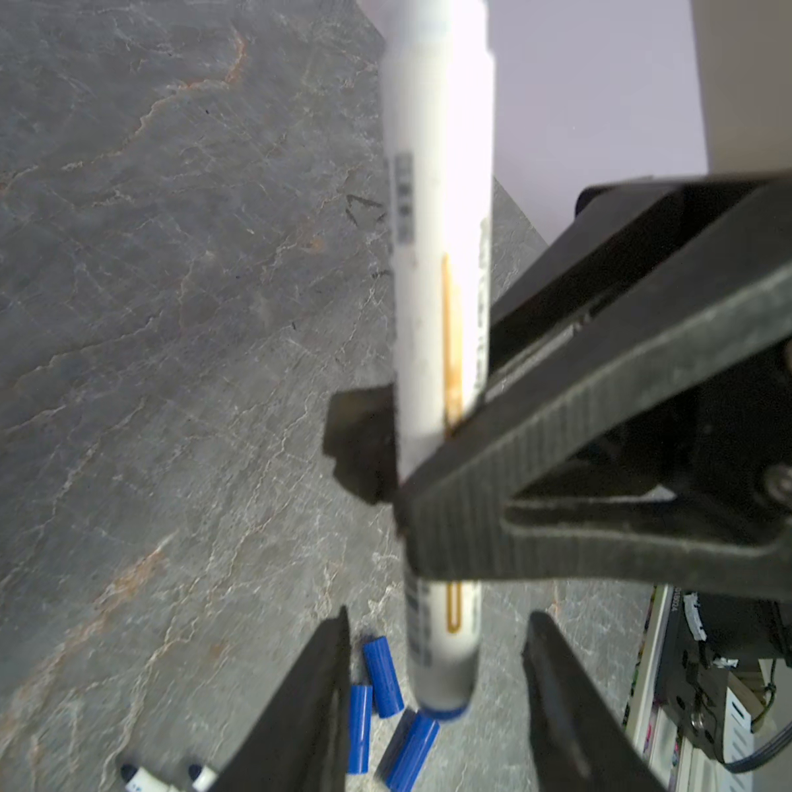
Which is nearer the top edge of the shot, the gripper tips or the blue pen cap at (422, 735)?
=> The gripper tips are closer to the top edge than the blue pen cap at (422, 735).
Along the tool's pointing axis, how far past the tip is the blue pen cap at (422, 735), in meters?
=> Only counting the approach direction, the blue pen cap at (422, 735) is forward of the fingertip plane by 0.072 m.
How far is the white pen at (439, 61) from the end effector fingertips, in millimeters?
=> The white pen at (439, 61) lies roughly 96 mm from the fingertips.
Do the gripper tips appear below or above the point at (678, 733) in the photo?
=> The gripper tips appear above the point at (678, 733) in the photo.
